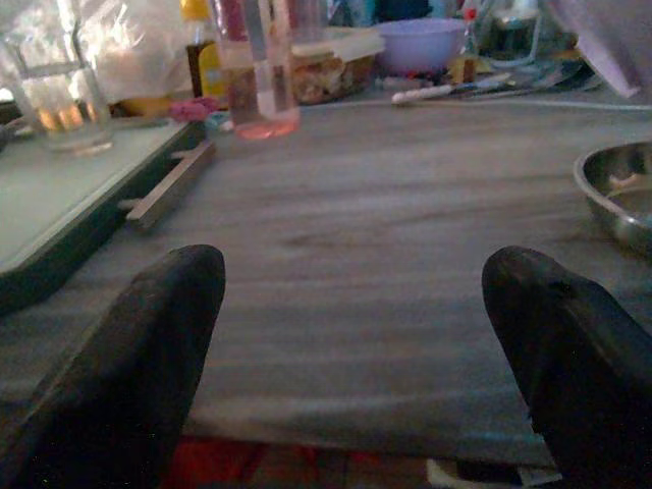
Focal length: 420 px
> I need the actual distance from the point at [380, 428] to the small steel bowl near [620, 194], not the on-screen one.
19.9 cm.
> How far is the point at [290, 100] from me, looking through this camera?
41.2 cm.
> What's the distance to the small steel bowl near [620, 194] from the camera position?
23.5 cm.
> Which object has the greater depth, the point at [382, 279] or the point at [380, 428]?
The point at [382, 279].
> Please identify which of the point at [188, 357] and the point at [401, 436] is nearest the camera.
The point at [188, 357].
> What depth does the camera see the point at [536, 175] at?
28.5 cm.
